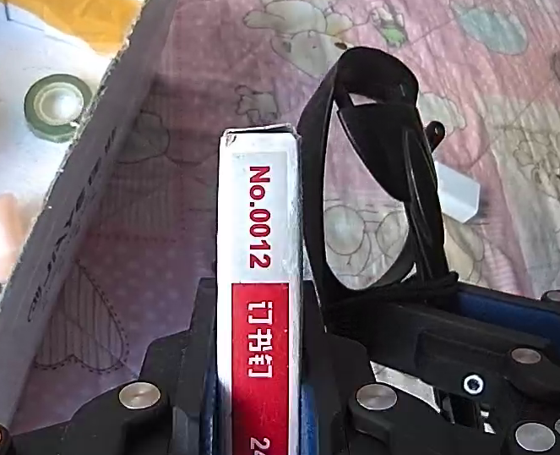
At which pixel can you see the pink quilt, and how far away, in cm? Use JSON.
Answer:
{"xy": [556, 125], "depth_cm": 48.2}

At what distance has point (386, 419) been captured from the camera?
0.08 m

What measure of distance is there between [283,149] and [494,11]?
0.56 m

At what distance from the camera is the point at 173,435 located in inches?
3.00

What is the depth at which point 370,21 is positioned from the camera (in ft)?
1.47

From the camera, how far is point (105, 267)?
29.2 centimetres

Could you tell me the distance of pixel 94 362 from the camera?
26.9 centimetres

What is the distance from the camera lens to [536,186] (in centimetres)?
43.4

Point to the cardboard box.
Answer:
[82, 192]

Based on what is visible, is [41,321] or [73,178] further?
[41,321]

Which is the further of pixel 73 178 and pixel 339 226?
pixel 339 226

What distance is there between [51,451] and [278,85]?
0.34 metres

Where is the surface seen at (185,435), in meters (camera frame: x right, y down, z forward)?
(-0.014, 0.033, 0.076)

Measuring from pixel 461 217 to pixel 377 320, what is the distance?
0.28m

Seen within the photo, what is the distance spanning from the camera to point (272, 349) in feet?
0.29

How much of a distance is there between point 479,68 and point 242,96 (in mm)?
259

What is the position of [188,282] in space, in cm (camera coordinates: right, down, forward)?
(-5.3, 3.3, 30.5)

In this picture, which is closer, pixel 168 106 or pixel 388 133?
pixel 388 133

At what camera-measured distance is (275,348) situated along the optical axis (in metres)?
0.09

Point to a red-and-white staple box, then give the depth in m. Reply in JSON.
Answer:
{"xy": [260, 277], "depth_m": 0.089}
